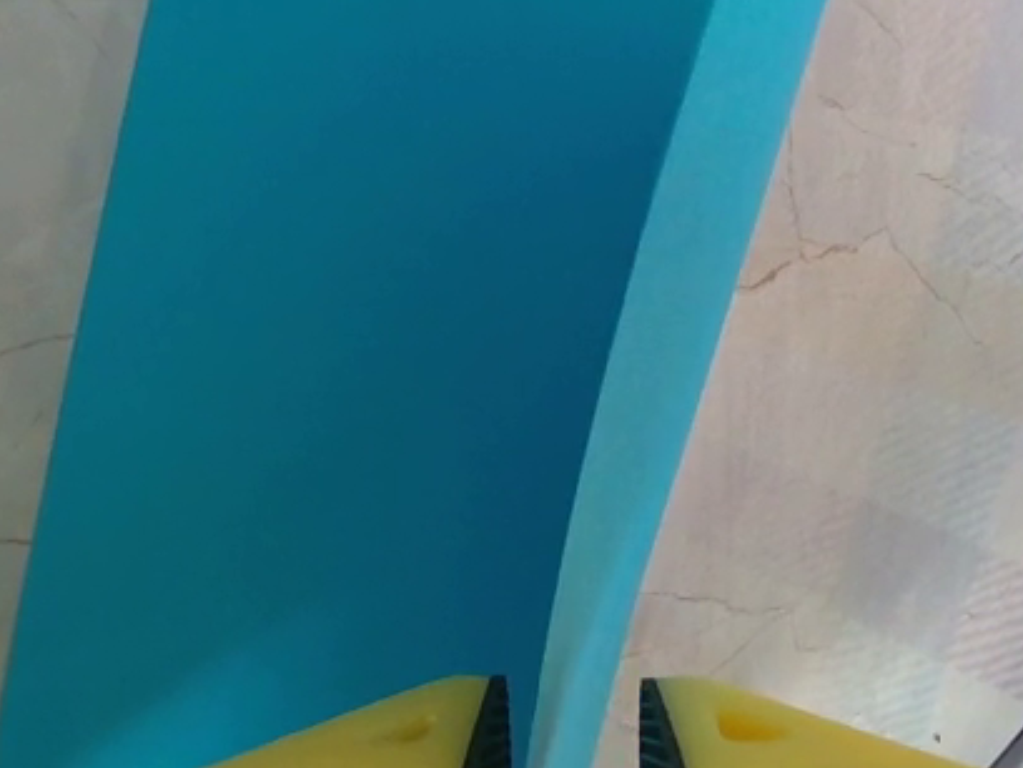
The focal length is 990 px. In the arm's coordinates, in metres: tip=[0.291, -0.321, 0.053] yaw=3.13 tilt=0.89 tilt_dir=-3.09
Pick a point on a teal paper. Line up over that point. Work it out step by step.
Teal paper: at (414, 74)
Where the gripper would land: (342, 589)
Gap right in the image ≈ 0.015 m
Gap up in the image ≈ 0.055 m
Image right, in the arm's axes = (cos(yaw), sin(yaw)) = (cos(3.13), sin(3.13)) = (-1.000, 0.012)
Image up, in the arm's axes = (-sin(yaw), cos(yaw)) = (-0.012, -1.000)
Move = gap right × image right + gap up × image up = 0.015 × (-1.000, 0.012) + 0.055 × (-0.012, -1.000) = (-0.016, -0.055) m
Target = tip + move = (0.291, -0.321) + (-0.016, -0.055) = (0.275, -0.376) m
Distance to move = √((-0.016)² + (-0.055)²) = 0.057 m
Lined up before moving (within 0.02 m)? 0.057 ≥ 0.02, so no
